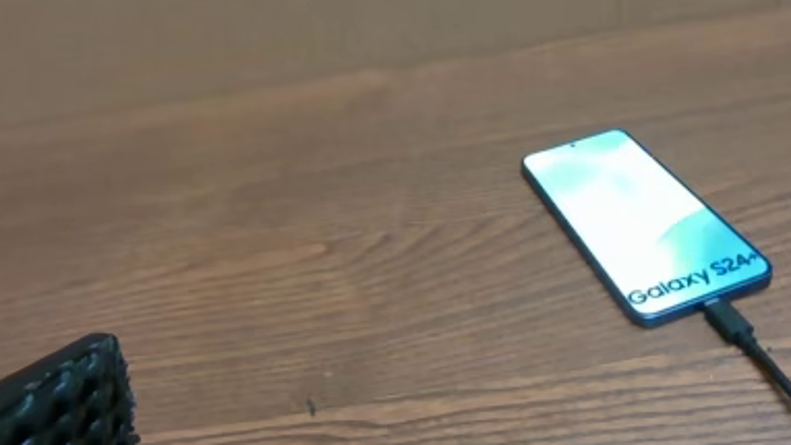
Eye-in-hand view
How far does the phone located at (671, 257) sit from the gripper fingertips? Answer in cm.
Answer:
The separation between the fingertips and the phone located at (671, 257) measures 26.8 cm.
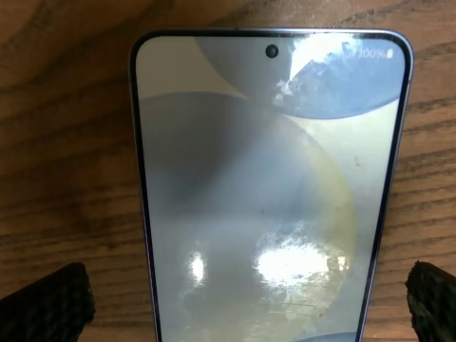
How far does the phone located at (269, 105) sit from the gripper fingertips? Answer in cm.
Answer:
The separation between the fingertips and the phone located at (269, 105) measures 5.4 cm.
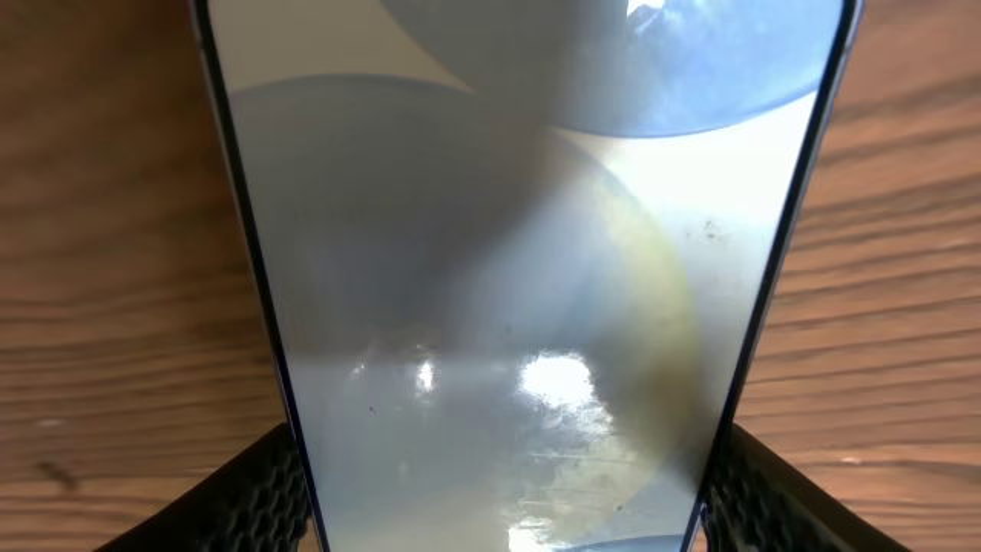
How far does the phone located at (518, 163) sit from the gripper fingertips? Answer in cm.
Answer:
The separation between the fingertips and the phone located at (518, 163) measures 5.7 cm.
